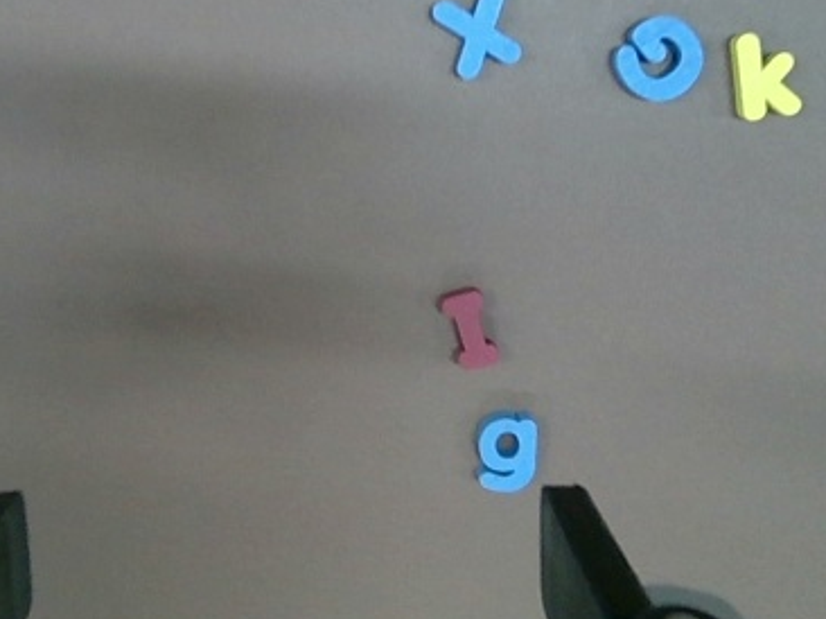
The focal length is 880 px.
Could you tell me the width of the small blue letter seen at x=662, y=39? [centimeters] 3.1 cm.
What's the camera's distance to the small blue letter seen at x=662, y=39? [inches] 13.1 in.
